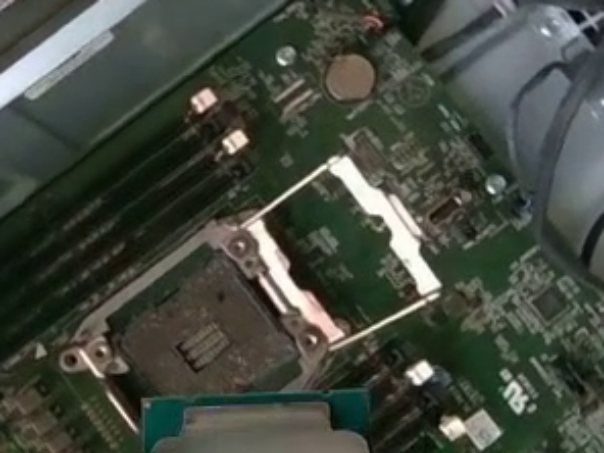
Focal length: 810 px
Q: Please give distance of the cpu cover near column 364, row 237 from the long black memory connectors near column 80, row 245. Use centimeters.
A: 11.6
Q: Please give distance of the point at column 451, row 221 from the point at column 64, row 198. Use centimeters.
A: 15.9
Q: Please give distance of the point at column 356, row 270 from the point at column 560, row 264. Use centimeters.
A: 8.1
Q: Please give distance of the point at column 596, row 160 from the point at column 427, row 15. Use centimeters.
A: 9.5
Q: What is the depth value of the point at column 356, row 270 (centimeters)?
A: 33.6
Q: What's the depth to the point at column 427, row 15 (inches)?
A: 13.8
